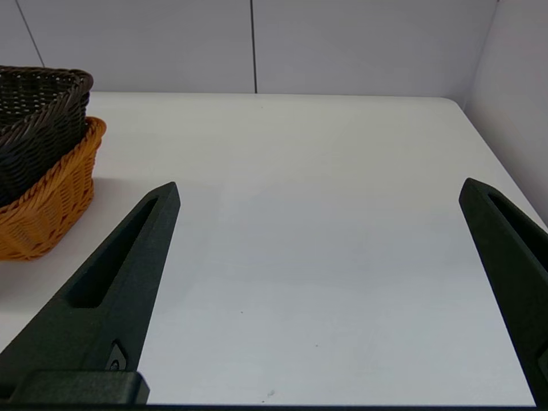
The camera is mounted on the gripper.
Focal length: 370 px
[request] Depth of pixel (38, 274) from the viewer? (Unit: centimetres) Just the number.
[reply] 34.8
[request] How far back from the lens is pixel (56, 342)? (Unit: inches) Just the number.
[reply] 2.7
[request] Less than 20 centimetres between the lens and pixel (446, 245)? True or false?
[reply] False
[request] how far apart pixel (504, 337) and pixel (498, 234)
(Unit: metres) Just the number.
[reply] 0.235
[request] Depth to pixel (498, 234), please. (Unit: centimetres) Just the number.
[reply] 9.9
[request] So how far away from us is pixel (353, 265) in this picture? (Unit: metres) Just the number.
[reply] 0.344
